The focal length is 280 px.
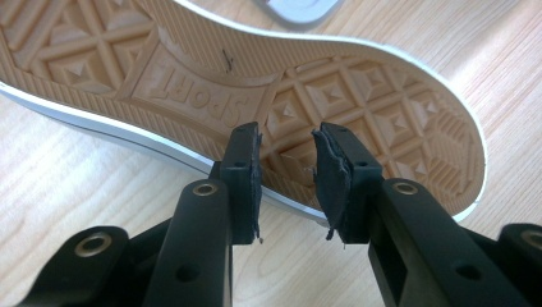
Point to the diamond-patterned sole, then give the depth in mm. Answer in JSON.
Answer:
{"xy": [192, 70], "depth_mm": 136}

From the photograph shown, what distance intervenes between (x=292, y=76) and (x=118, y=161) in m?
0.122

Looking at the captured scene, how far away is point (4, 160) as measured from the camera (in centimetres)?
17.4

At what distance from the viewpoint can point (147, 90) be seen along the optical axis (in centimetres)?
12.6

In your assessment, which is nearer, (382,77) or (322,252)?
(382,77)

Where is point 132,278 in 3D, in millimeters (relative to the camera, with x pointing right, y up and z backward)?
(-32, -29, -63)

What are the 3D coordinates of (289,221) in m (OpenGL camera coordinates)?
(0.012, -0.044, -0.179)

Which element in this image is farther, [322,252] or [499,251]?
[322,252]

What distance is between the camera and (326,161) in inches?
3.99

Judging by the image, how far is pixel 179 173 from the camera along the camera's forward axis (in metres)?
0.178

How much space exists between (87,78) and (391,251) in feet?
0.427

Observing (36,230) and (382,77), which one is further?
(36,230)

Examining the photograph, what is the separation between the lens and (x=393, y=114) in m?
0.145

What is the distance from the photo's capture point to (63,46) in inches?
4.44

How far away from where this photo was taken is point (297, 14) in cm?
17.8

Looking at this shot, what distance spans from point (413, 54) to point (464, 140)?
68 millimetres

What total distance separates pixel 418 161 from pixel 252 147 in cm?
10.2

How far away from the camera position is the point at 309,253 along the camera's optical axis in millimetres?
178
